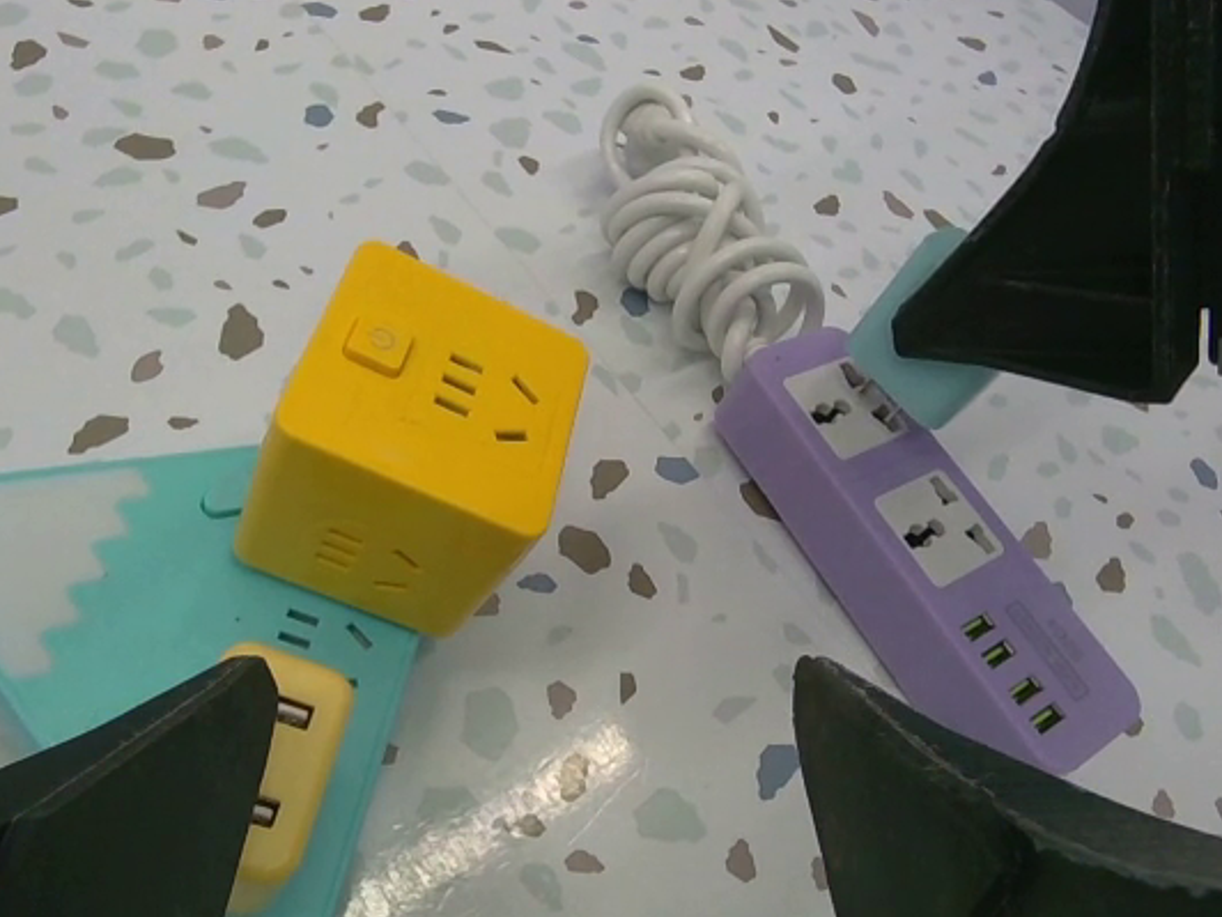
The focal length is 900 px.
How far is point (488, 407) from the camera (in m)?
0.192
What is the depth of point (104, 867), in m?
0.094
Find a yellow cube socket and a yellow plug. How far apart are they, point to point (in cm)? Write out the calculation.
Yellow cube socket: pixel (414, 451), depth ≈ 17.9 cm
Yellow plug: pixel (318, 699), depth ≈ 16.3 cm
Offset in the image plane ≈ 4.9 cm
Depth offset = 17.9 - 16.3 = 1.6 cm
Distance = sqrt(offset in the image plane^2 + depth offset^2) = sqrt(4.9^2 + 1.6^2) = 5.2 cm
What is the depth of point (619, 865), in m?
0.235
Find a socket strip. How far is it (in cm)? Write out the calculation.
Position in the image: (986, 646)
Edges: (763, 349), (1076, 766)
Apparent size = sqrt((1076 - 763)^2 + (766 - 349)^2) = 521 px
Real size ≈ 15.5 cm
Depth = focal length * real size / apparent size = 900 * 15.5 / 521 = 26.8 cm
